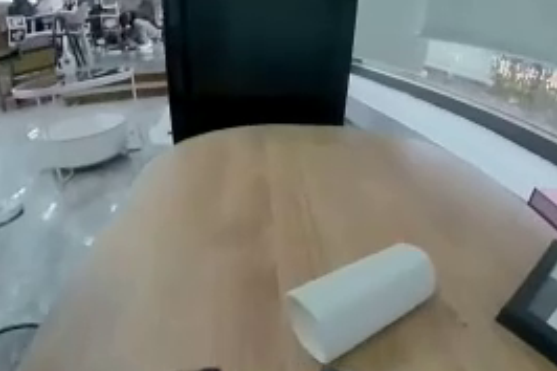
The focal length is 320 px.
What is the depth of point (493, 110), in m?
0.86
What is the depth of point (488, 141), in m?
0.76
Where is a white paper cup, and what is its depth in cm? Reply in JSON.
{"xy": [363, 298], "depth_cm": 18.2}
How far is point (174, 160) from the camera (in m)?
0.43
